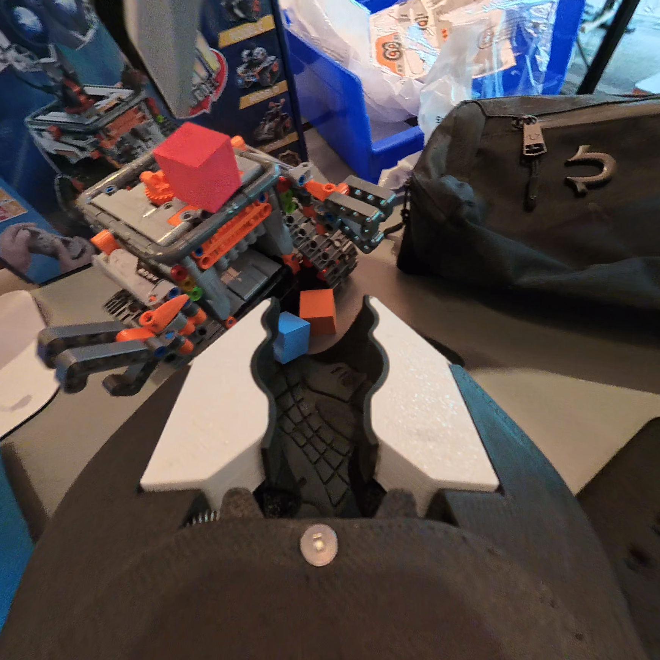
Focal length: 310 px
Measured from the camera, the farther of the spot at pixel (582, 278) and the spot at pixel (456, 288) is the spot at pixel (456, 288).
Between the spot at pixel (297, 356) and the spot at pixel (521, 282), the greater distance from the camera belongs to the spot at pixel (297, 356).
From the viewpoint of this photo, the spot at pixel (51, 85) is 8.5 inches away.
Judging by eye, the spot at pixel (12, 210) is 10.2 inches from the camera.
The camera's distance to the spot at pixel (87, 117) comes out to 9.3 inches.
